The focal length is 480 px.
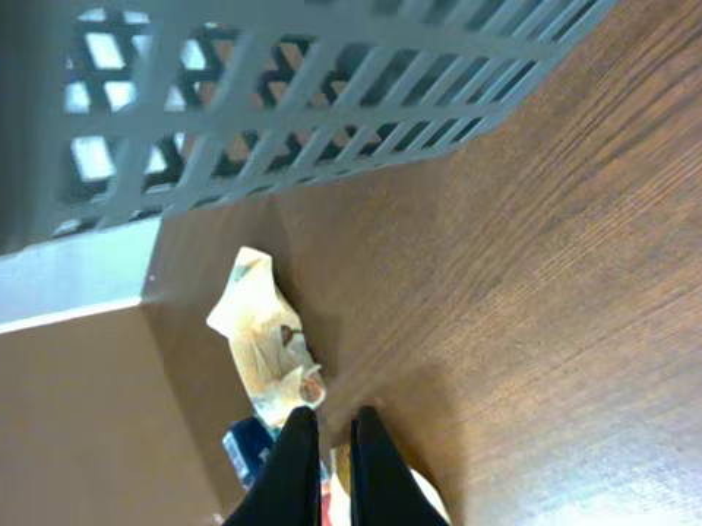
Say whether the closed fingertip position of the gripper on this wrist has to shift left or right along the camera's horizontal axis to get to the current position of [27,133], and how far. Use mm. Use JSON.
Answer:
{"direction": "left", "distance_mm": 69}

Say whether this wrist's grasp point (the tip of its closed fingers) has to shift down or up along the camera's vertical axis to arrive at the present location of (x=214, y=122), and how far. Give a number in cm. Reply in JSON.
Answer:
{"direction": "up", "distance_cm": 7.4}

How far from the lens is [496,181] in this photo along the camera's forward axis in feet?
0.973

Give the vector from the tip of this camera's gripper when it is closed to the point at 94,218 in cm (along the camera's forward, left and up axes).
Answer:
(4.6, 7.6, 4.7)

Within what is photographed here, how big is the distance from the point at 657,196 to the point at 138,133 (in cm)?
23.3

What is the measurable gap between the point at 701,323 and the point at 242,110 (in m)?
0.230

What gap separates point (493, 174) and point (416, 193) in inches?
2.59

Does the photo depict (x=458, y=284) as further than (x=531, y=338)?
Yes

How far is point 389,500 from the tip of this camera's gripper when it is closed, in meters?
0.037

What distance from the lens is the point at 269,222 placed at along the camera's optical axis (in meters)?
0.508

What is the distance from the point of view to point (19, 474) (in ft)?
2.210

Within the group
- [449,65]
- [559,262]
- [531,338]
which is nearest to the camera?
[449,65]

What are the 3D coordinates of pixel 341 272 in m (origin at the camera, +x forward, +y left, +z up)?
(0.429, 0.009, -0.008)

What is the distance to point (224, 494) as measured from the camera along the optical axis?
73.9 cm

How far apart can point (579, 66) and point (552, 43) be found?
0.110 feet

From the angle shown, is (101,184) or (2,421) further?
(2,421)

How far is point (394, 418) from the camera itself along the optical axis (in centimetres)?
40.7

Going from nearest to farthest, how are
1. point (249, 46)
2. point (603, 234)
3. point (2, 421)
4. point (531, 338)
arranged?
point (249, 46) → point (603, 234) → point (531, 338) → point (2, 421)

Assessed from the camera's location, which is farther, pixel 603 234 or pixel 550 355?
pixel 550 355

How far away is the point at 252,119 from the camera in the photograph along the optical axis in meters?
0.144

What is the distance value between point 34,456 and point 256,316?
48.8 cm

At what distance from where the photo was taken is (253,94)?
0.133 m

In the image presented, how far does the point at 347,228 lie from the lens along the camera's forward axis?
1.353 feet

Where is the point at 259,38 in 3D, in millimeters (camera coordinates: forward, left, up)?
(118, 23, 56)

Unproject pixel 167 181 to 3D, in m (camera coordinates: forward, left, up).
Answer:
(0.149, 0.058, 0.026)

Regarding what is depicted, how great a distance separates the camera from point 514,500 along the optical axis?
32.5 centimetres

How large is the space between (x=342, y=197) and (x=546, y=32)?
0.740 feet
